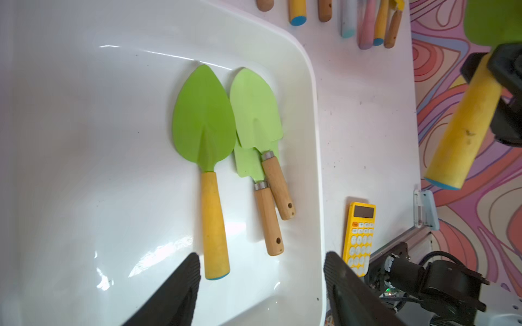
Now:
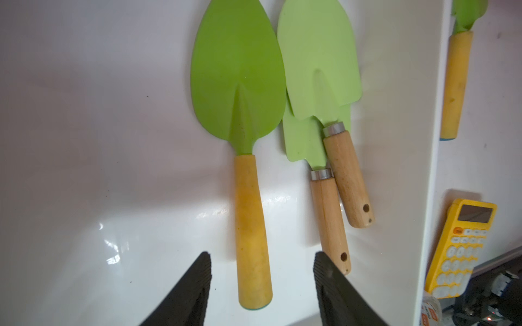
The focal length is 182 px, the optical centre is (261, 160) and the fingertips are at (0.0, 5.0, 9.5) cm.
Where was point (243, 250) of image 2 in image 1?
[208, 236]
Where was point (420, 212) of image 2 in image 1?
[316, 203]
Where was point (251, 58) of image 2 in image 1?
[213, 111]
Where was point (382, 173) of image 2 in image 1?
[298, 183]
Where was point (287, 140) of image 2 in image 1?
[237, 162]
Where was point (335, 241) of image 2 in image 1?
[272, 230]
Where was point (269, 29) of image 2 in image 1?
[224, 95]
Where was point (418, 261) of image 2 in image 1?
[318, 234]
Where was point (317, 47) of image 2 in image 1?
[254, 105]
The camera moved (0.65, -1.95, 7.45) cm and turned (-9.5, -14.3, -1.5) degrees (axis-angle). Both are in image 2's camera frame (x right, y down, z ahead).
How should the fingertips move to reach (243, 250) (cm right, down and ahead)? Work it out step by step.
Match in image 1: (208, 236)
Lens distortion: small
Corrected for the turn = (208, 236) rotated by (9.5, 14.3, 1.5) degrees = (255, 200)
Parallax in y = 200 − 250 = -50 px
Pixels from centre = 200 − 160 = 40 px
Depth = (focal length × move down − pixels from centre × move ahead) ÷ parallax = (182 × (-1.95) − 40 × 7.45) ÷ (-50) = (-354.9 − 298) ÷ (-50) = -652.9 ÷ (-50) = 13.1 cm
Right of the camera ≈ -1.3 cm
Down from the camera ≈ 6.0 cm
From the fingertips = (right, down, depth) − fingertips = (-1.3, 6.0, 13.1) − (0.0, 5.0, 9.5) = (-1.3, 1.0, 3.6) cm
Between the fingers? no
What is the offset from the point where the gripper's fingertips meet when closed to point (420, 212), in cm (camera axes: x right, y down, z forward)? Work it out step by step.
Match in image 1: (316, 203)
Lens distortion: small
Corrected for the turn = (316, 203) rotated by (9.5, 14.3, 1.5) degrees = (368, 177)
Parallax in x = 368 − 420 = -52 px
Pixels from centre = 368 − 261 = 107 px
Depth = (focal length × move right − pixels from centre × move ahead) ÷ parallax = (182 × 0.65 − 107 × 7.45) ÷ (-52) = (118.3 − 797.15) ÷ (-52) = -678.85 ÷ (-52) = 13.1 cm
Right of the camera ≈ 11.4 cm
Down from the camera ≈ 3.5 cm
From the fingertips = (right, down, depth) − fingertips = (11.4, 3.5, 13.1) − (0.0, 5.0, 9.5) = (11.4, -1.5, 3.6) cm
Between the fingers? no
